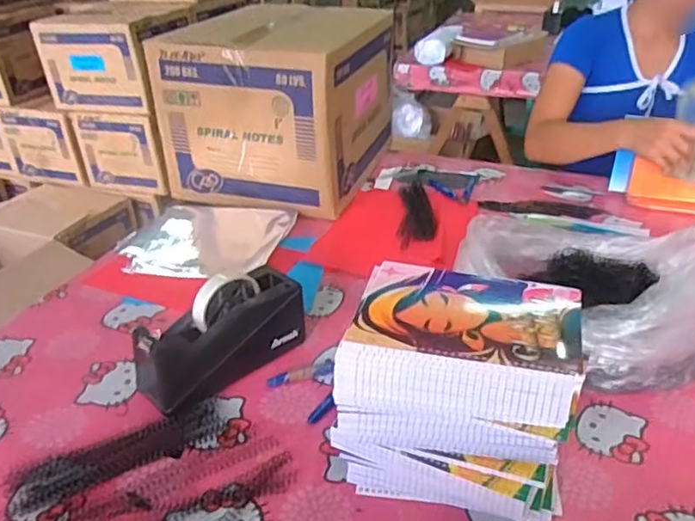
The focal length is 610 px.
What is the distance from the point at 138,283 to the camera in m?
1.029

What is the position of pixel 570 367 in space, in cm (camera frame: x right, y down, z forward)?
(17.9, 8.6, 48.5)

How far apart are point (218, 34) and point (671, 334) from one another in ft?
2.793

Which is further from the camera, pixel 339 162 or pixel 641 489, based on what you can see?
pixel 339 162

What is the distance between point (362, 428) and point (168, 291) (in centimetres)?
55.6

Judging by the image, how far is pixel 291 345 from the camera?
0.789 meters

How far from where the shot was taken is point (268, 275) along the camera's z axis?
2.602 ft

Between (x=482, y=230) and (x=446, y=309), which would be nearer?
(x=446, y=309)

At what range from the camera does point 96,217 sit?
235.2cm

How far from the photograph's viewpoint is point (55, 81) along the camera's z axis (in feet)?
8.133

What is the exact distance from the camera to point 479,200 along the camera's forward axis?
1188 millimetres

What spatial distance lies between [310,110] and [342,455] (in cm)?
60.6

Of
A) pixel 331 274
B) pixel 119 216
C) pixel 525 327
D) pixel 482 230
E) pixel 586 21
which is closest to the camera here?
pixel 525 327

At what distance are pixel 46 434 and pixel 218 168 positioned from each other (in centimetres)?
60.8

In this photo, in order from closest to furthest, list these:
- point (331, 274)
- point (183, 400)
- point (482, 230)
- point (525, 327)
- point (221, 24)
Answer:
1. point (525, 327)
2. point (183, 400)
3. point (482, 230)
4. point (331, 274)
5. point (221, 24)

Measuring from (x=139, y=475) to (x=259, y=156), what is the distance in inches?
25.19

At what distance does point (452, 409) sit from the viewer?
53.6cm

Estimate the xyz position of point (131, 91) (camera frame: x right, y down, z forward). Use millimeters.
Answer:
(-813, -636, 2339)

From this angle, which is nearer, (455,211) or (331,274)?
(331,274)

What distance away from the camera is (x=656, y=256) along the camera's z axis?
30.15 inches

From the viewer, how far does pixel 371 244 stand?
1.030 meters

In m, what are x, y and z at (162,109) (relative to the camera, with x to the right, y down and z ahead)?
(-0.338, -0.277, 1.140)

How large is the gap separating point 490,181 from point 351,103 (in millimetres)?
343
